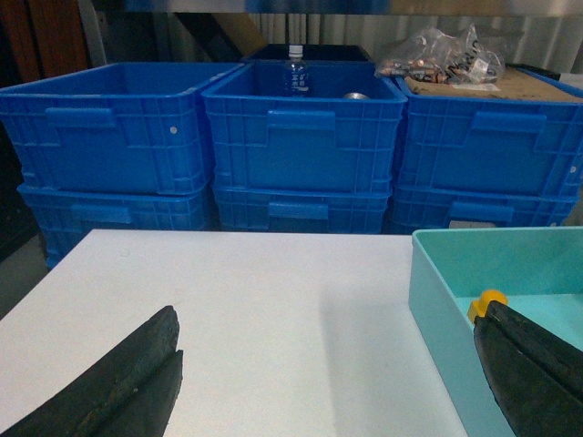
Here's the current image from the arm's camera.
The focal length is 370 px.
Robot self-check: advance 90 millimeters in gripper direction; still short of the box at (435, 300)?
Yes
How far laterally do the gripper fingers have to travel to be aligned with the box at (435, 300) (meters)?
Probably 0.128 meters to the right.
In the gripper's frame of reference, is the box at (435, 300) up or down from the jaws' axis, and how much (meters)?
The gripper should go 0.178 meters down.
